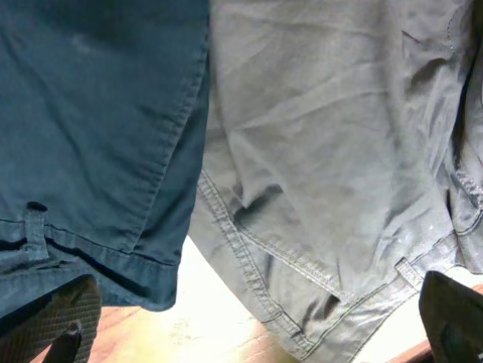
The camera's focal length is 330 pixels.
Q: Compared with the left side of the image, does the right side show less or more of the grey garment at (360,151)?
A: more
Q: Is it false that the grey garment at (360,151) sits left of the photo's centre?
A: yes
